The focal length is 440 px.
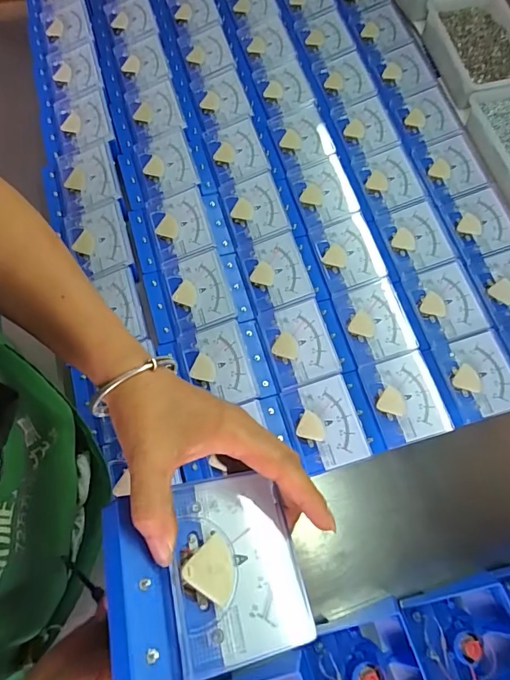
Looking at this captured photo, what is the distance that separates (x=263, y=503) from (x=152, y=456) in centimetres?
8.0

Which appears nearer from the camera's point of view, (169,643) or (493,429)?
(169,643)

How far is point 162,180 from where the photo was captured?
1.728ft

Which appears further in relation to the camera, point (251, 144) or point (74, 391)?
point (251, 144)

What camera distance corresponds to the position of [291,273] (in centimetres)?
51.0

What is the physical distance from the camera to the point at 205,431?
0.258 m

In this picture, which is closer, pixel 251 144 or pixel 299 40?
pixel 251 144

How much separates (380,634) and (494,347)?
314 millimetres

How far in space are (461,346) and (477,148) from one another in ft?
0.930

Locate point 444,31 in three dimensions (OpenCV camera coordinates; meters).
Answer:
(0.279, -0.456, 0.622)

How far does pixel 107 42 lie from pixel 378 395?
0.618 m

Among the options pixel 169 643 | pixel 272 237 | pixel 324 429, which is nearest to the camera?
pixel 169 643

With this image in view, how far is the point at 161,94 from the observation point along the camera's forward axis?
0.559 metres

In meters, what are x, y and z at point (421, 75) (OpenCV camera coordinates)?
(0.244, -0.391, 0.624)

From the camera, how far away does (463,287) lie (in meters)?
0.527

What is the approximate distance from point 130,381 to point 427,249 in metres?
0.421

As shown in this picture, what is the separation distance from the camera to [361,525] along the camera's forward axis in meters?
0.476

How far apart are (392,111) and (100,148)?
1.348ft

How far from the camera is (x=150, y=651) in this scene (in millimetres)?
225

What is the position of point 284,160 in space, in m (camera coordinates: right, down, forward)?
(0.039, -0.240, 0.565)

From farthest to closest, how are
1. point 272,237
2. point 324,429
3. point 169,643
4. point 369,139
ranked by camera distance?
1. point 369,139
2. point 272,237
3. point 324,429
4. point 169,643

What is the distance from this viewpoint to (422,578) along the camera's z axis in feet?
1.574

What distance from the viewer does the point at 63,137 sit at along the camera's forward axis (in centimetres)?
54.0
